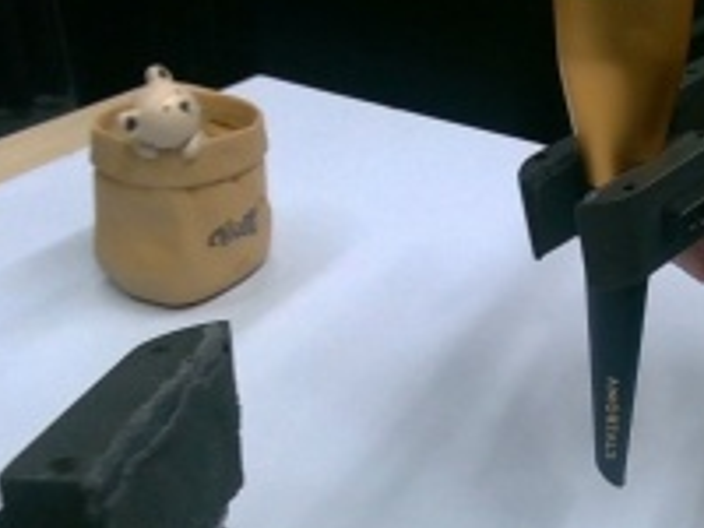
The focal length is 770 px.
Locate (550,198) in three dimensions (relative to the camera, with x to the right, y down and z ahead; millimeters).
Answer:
(50, -16, 187)

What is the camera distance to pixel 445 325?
36.1 centimetres

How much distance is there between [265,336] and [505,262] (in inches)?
5.44

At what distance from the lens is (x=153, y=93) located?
0.325 m

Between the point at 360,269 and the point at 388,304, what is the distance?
35mm

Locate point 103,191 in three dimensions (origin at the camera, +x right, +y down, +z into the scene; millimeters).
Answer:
(-108, -31, 357)

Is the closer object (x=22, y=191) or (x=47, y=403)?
(x=47, y=403)

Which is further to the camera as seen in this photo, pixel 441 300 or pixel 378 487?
pixel 441 300

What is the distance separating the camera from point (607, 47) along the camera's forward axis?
173 mm

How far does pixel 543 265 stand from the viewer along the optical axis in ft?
1.337

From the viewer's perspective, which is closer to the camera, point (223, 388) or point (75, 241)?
point (223, 388)

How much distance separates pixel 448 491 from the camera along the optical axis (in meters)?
0.273

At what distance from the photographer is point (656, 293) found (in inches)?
15.18

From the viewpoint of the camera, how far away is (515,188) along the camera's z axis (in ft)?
1.603

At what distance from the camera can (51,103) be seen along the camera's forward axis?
2396 millimetres

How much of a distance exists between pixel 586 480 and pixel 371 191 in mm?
250

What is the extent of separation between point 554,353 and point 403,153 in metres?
0.227

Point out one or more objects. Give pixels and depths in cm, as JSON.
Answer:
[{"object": "brush", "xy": [621, 93], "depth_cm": 17.6}]
